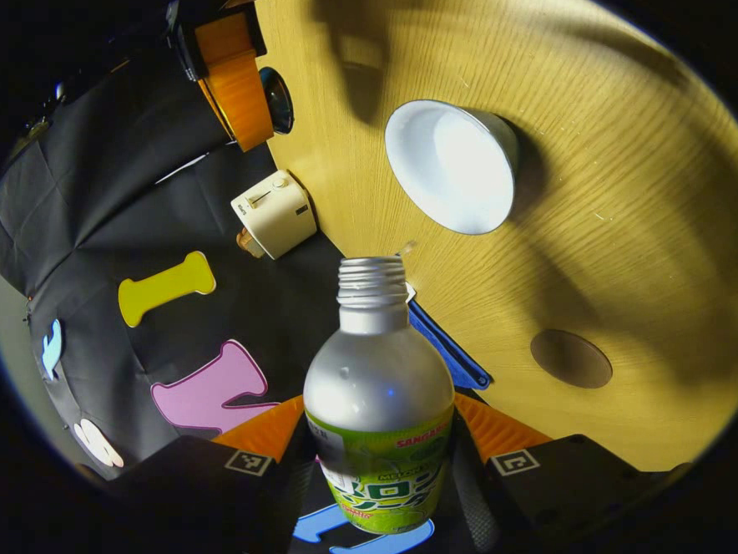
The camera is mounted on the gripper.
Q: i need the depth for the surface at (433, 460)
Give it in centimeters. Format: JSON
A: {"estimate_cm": 8.4}
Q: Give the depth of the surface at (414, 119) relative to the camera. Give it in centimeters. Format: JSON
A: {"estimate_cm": 10.3}
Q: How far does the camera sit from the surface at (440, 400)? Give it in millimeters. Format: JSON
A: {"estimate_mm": 88}
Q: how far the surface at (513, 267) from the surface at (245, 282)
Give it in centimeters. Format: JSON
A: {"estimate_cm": 63.2}
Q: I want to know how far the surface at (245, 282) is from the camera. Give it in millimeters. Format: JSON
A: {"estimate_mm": 645}
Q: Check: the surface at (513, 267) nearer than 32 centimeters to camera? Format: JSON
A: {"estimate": true}
